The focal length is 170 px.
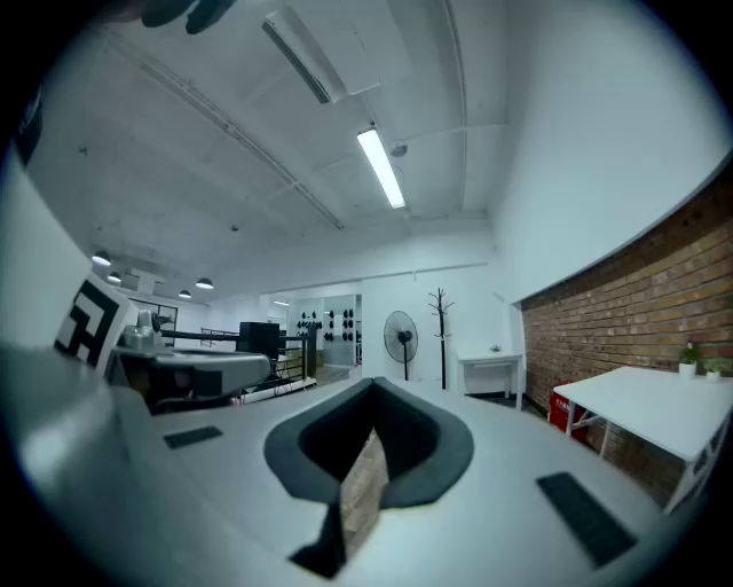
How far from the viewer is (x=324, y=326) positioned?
5326 mm

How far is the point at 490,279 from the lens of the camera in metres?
2.384

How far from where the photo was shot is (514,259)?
1870mm

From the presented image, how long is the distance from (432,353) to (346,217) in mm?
3049

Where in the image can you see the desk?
[659, 411]

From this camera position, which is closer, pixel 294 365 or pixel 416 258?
pixel 416 258

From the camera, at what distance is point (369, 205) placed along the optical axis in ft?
10.154

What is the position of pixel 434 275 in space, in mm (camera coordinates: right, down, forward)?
(1052, -228, 2749)

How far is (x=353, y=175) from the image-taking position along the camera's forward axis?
2.395 metres

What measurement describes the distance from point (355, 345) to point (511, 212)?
4768 mm

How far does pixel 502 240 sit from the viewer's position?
7.126 ft

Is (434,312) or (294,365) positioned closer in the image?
(434,312)

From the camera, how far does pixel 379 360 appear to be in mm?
2828

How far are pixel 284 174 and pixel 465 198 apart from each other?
2.886 m

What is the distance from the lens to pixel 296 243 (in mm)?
4137

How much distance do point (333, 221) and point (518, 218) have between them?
3.135m

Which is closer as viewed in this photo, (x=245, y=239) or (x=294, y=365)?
(x=294, y=365)

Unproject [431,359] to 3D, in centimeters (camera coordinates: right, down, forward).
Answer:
(93.5, 108.7, 249.2)
